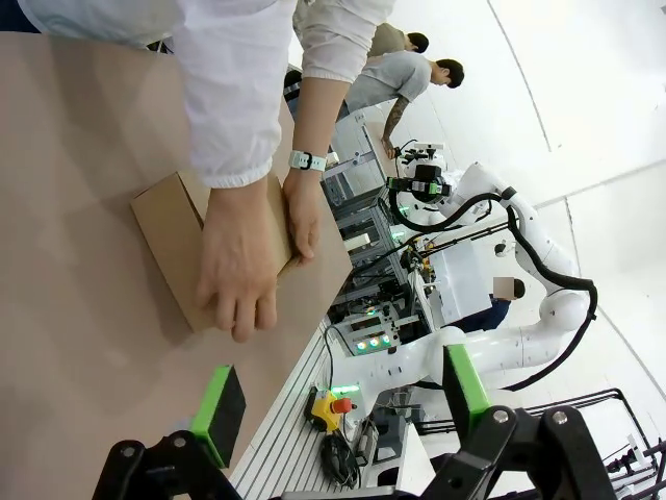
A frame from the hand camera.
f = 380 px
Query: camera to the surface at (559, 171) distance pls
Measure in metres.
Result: 3.639 m
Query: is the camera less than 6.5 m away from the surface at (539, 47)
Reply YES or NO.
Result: YES
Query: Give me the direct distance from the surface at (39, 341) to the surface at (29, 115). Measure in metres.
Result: 0.229 m
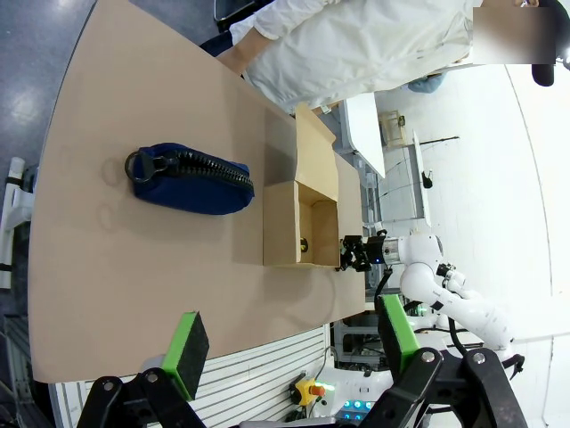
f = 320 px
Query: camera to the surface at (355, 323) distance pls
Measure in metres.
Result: 2.855 m
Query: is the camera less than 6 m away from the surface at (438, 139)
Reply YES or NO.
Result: YES
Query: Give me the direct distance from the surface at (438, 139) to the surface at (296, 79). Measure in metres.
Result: 4.010 m
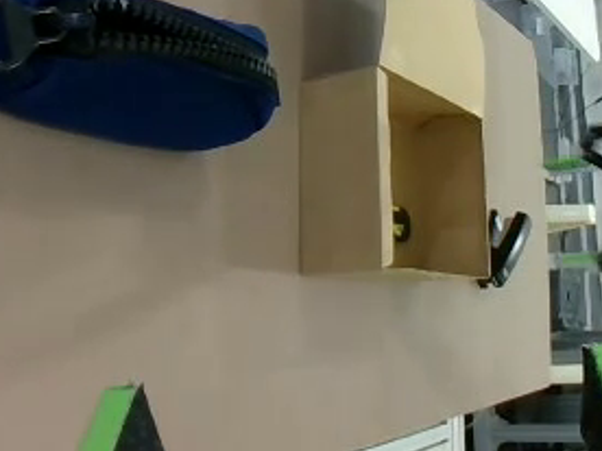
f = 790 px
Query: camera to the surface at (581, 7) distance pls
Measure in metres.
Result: 1.614 m
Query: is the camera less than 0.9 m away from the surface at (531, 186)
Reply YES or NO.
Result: NO
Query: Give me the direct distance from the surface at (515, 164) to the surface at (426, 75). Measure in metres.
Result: 0.478 m
